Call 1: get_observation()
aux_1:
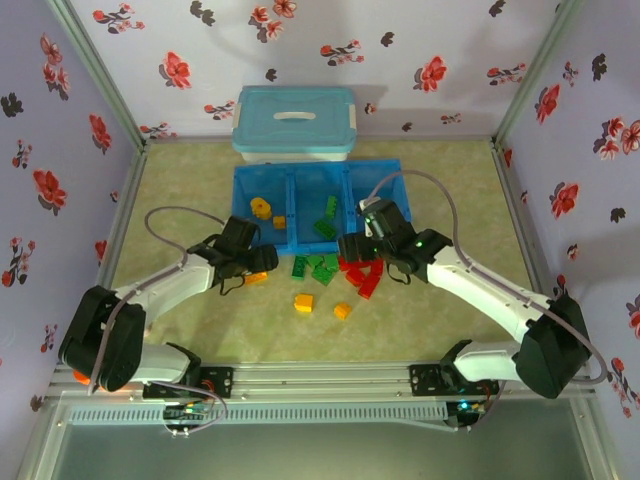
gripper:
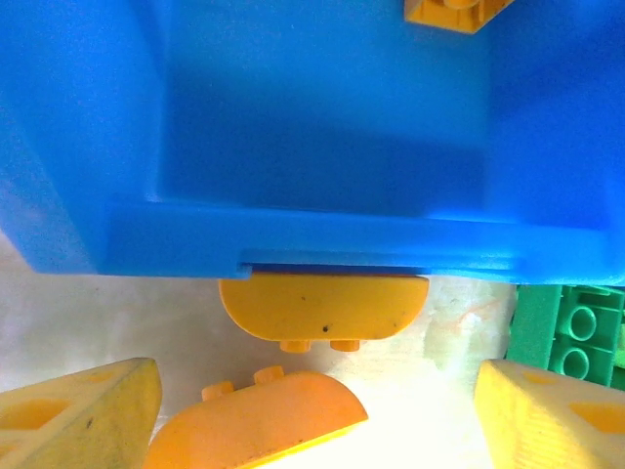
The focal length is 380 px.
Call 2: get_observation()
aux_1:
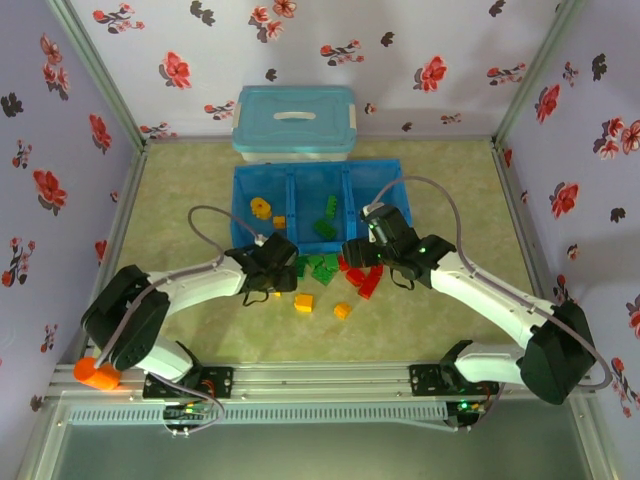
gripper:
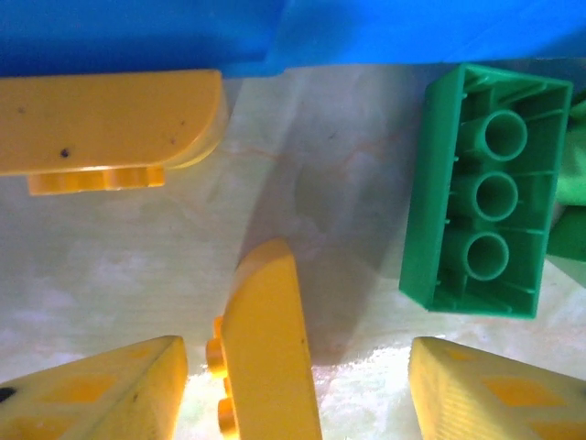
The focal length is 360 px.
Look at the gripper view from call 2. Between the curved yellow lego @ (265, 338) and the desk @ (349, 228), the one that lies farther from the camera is the desk.
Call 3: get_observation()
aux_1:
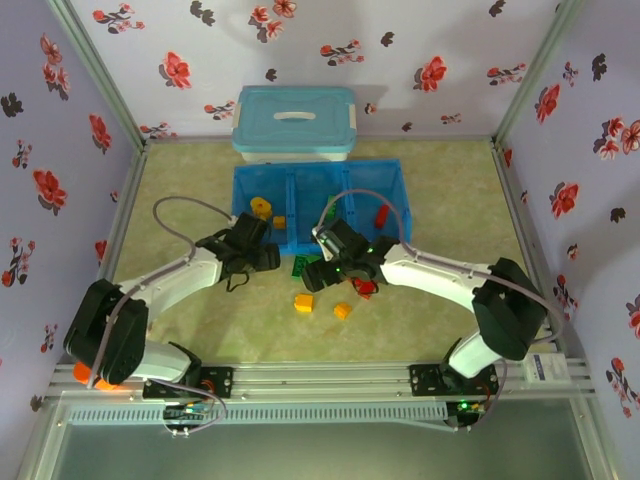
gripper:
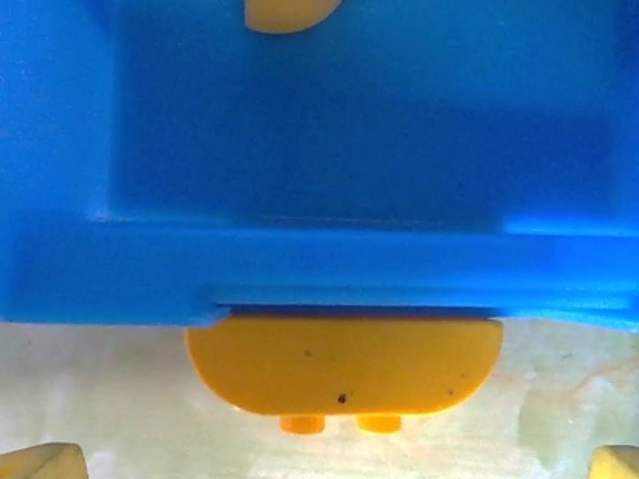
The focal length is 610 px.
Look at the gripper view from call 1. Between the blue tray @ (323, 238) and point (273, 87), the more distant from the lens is point (273, 87).
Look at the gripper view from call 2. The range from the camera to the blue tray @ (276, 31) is 7 cm.
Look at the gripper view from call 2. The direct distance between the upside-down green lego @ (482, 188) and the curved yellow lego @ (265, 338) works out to 7 cm.
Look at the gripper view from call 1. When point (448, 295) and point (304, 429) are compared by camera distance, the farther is point (448, 295).
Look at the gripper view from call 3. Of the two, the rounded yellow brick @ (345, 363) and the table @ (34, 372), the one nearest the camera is the rounded yellow brick.
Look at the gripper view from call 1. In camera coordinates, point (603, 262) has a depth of 10 cm.
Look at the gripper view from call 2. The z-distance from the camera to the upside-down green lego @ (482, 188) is 10 cm.
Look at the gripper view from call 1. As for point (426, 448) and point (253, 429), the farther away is point (426, 448).
